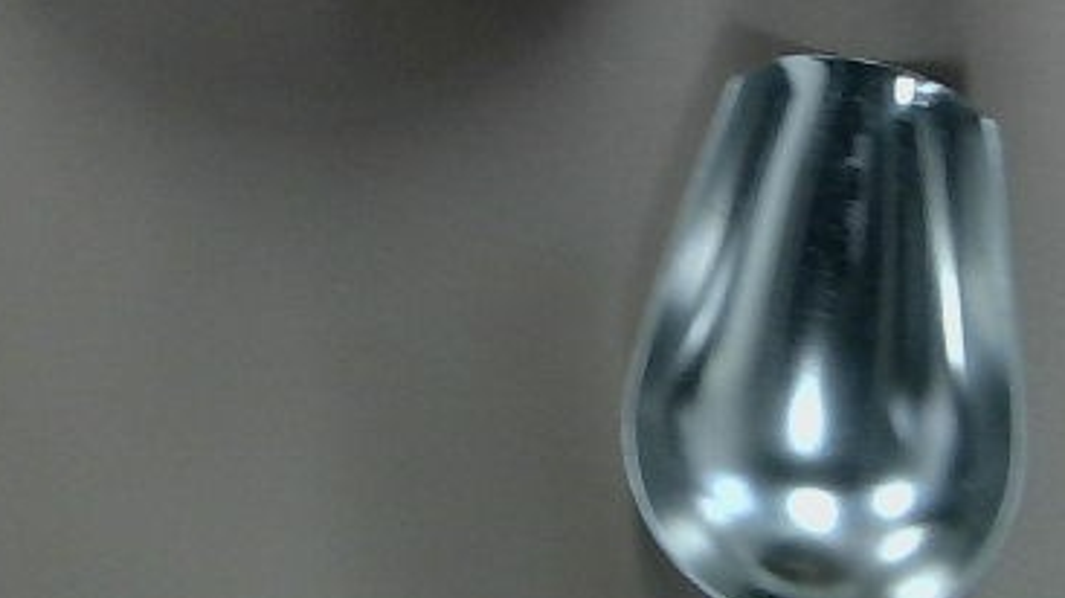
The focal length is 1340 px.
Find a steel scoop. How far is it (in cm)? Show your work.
Pixel: (825, 349)
Edge pixels: (625, 441), (1022, 441)
Span in pixels = 1022 - 625 = 397 px
Actual span ~ 9.9 cm
Distance = focal length * actual span / span in pixels = 1340 * 9.9 / 397 = 33.4 cm
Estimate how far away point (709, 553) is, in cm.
33.2
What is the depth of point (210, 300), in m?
0.381
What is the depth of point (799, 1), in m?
0.364
